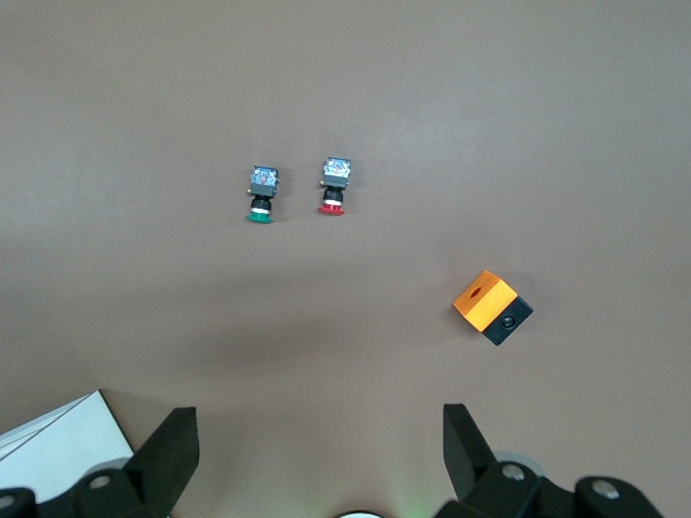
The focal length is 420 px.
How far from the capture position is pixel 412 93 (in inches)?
23.56

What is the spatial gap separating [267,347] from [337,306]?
0.429 ft

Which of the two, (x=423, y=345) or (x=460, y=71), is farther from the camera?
(x=423, y=345)

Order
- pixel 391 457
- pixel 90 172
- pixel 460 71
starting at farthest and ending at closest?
pixel 391 457, pixel 90 172, pixel 460 71

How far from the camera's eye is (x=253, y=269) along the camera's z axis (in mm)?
645

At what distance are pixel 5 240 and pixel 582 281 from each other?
35.14 inches

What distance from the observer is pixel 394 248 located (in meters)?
0.633

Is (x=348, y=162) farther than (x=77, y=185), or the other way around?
(x=77, y=185)

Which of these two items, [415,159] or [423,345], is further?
[423,345]

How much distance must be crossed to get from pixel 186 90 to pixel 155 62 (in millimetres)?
59

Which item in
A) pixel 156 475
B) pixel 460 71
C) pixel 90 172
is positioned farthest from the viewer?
pixel 90 172

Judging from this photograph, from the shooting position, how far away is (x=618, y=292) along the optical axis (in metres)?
0.632

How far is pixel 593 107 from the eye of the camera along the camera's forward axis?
1.945 ft

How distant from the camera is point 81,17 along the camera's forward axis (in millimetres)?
597

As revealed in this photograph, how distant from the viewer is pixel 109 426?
66.5cm

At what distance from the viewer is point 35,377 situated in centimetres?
68.2

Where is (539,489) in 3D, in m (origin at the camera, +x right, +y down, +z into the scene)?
(0.047, 0.055, 0.099)

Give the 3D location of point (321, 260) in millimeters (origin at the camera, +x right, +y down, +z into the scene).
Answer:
(-36, 2, 639)

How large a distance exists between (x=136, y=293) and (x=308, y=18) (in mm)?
485

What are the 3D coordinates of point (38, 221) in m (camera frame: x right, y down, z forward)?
(-0.474, -0.058, 0.644)

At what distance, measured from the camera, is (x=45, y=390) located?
0.685m

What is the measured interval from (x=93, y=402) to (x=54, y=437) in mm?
93

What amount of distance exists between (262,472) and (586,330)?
573 mm
